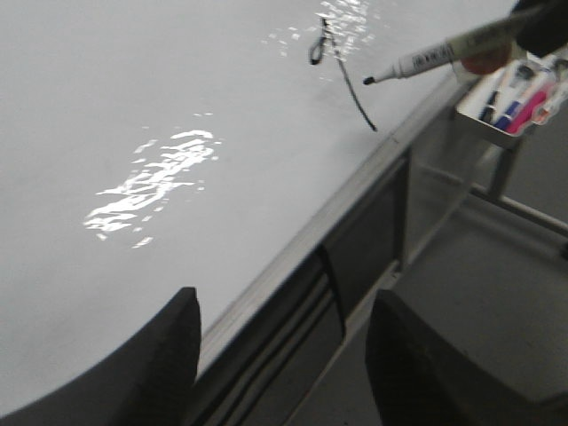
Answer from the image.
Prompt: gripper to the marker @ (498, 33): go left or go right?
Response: right

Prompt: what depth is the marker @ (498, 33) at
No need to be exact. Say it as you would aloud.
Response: two hundred fifty-five millimetres

